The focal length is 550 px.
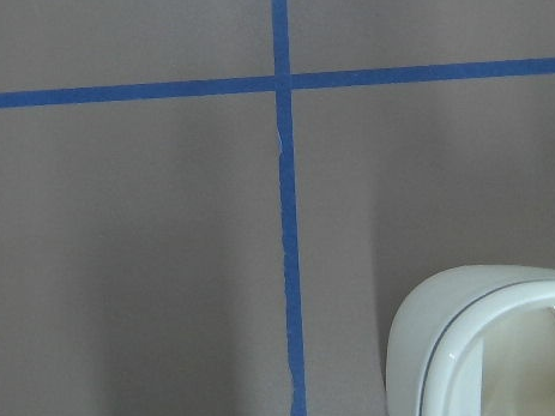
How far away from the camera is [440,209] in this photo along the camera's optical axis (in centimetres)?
35.2

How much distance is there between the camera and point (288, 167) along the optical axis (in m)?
0.357

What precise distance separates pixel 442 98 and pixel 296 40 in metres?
0.101

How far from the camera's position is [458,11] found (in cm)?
35.3

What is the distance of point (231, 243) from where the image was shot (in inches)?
14.09

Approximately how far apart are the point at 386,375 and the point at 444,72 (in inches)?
7.55

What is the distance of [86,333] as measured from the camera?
0.362 metres

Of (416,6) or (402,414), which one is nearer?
(402,414)

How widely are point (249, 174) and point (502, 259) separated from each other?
0.169 metres

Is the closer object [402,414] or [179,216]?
[402,414]

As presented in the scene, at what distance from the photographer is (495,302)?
215mm

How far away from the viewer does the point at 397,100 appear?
1.161 feet

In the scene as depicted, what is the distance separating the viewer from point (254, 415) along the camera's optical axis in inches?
14.00

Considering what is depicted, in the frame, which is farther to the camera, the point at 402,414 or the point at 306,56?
the point at 306,56

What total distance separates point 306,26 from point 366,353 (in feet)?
0.698

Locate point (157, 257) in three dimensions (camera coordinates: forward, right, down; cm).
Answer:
(36.0, -7.8, 3.2)

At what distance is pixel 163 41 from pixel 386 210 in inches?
7.17

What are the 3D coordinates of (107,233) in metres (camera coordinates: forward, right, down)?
(0.362, -0.111, 0.016)

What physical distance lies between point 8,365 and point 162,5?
256 mm

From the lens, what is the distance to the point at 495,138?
0.351 metres

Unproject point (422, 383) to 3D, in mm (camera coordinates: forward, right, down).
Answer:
(224, 58, 70)
